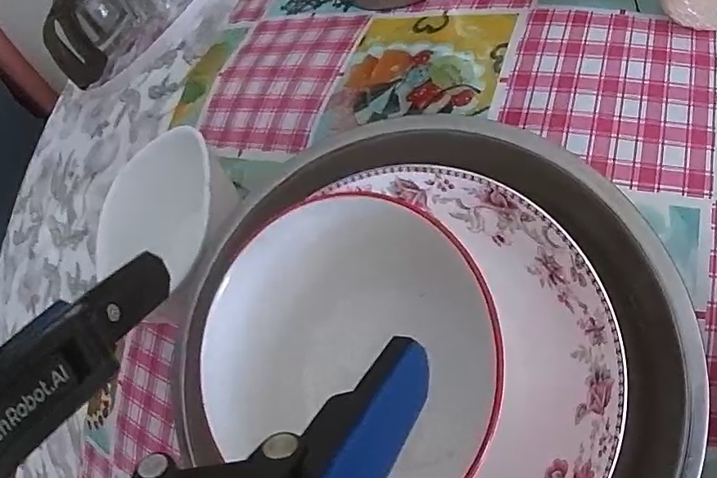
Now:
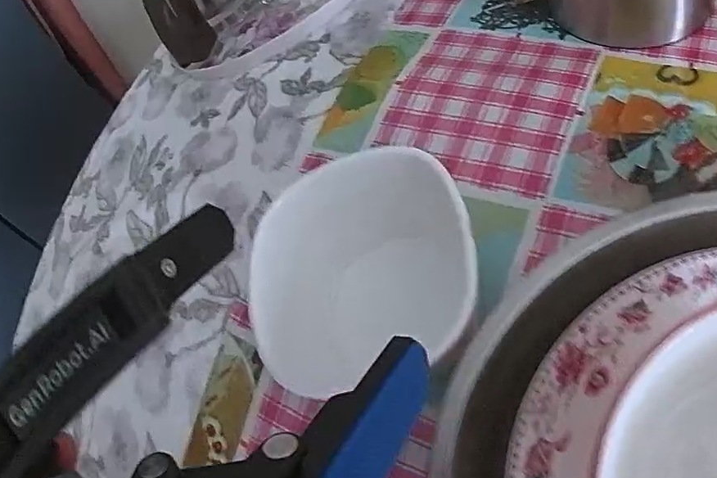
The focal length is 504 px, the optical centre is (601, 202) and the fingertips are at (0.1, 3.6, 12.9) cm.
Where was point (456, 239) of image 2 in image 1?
[202, 198]
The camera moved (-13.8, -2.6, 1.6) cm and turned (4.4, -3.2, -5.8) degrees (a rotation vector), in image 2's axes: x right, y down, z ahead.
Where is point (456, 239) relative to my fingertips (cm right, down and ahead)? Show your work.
In image 1: (202, 198)
Lens distortion: too large to triangulate
Estimated depth: about 19.8 cm
Right of the camera: about -5.9 cm
Down from the camera: about 1.5 cm
Offset = (right, down, depth) - fingertips = (-5.9, 1.5, 19.8) - (0.1, 3.6, 12.9) = (-6.0, -2.1, 6.9) cm
If I closed now, would that point be between the fingertips? no
